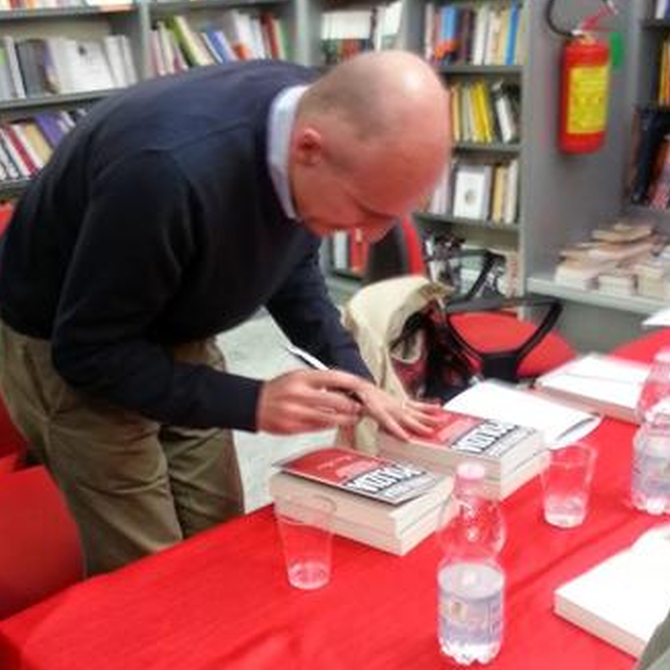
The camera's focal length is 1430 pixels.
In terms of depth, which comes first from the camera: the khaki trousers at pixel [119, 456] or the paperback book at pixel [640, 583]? paperback book
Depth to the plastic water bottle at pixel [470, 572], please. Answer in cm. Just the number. 157.4
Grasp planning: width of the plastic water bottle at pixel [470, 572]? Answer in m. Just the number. 0.071
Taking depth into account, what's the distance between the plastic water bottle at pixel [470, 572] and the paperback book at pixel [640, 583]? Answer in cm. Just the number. 20.9
